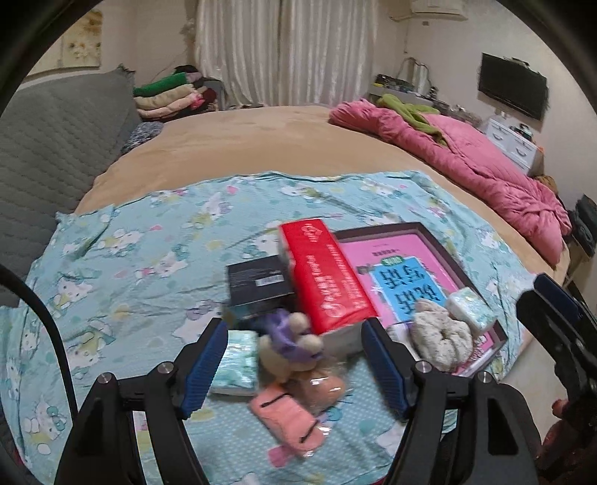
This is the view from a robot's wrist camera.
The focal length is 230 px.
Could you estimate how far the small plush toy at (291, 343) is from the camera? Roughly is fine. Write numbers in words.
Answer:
two hundred millimetres
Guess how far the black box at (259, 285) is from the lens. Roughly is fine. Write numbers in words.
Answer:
two hundred seventy-two millimetres
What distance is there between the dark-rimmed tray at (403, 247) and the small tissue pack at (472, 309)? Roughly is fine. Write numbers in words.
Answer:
one hundred ninety-six millimetres
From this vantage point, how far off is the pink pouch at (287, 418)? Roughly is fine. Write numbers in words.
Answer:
one hundred ninety-nine millimetres
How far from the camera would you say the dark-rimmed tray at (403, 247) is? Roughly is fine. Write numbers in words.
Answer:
four hundred nine millimetres
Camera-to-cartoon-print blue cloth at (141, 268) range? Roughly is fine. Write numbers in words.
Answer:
three hundred fifty-three millimetres
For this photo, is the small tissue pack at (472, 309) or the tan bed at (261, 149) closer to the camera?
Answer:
the small tissue pack
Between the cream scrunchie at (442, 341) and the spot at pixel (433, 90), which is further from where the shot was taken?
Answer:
the spot at pixel (433, 90)
